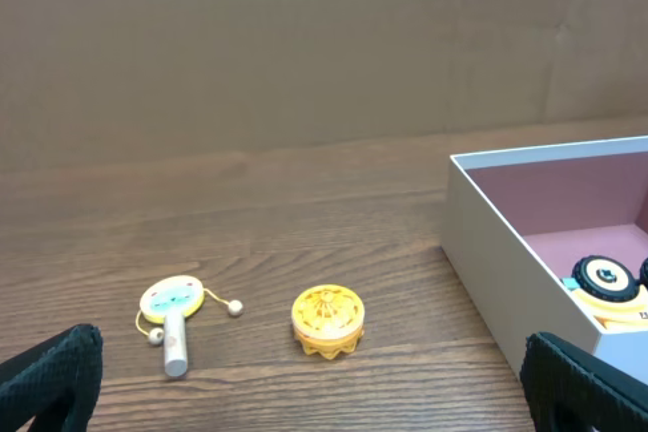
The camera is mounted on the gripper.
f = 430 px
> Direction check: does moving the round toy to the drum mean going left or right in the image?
Left
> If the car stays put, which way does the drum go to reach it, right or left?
Right
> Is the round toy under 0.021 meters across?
No
